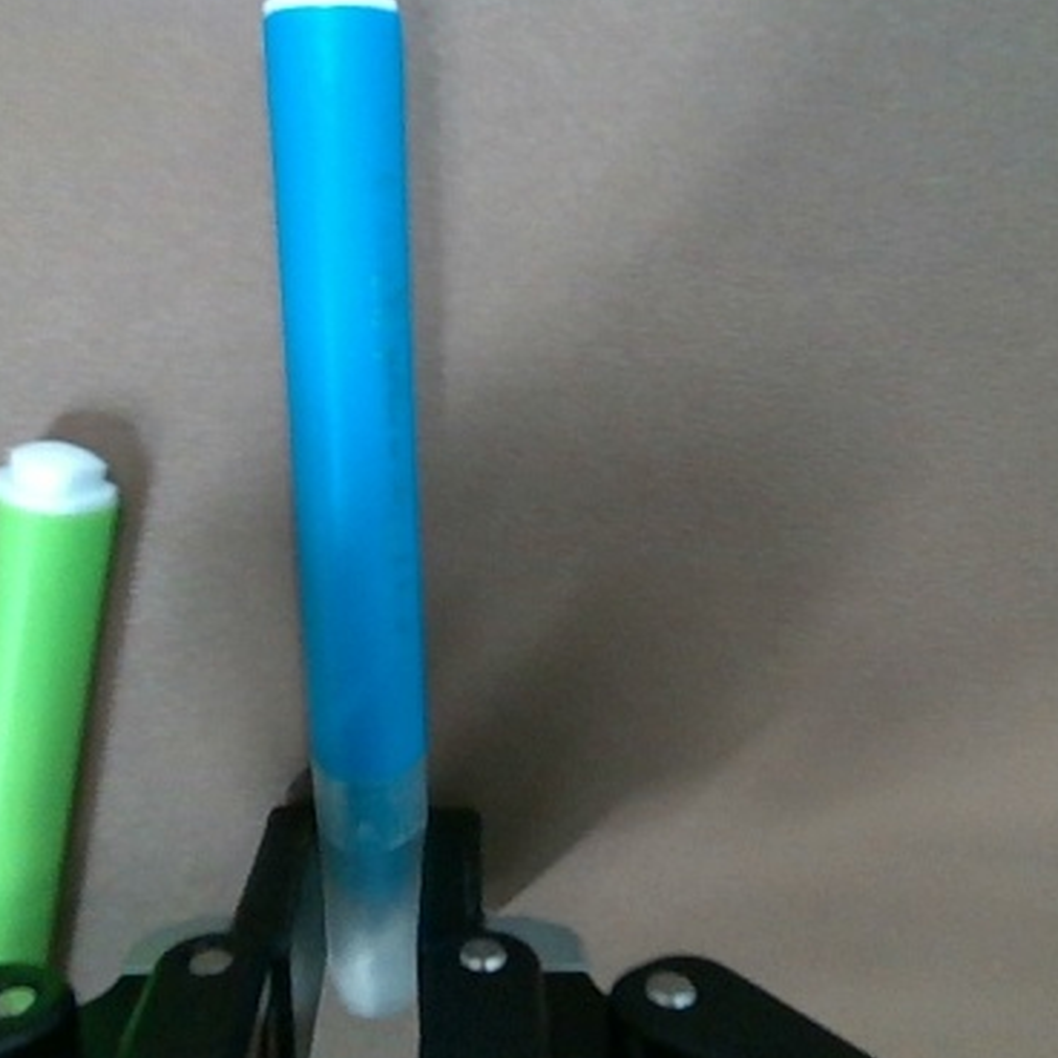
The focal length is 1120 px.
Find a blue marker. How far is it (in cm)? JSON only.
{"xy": [329, 21], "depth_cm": 11.5}
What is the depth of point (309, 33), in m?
0.115
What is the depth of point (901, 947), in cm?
16.0
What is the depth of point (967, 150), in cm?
13.4
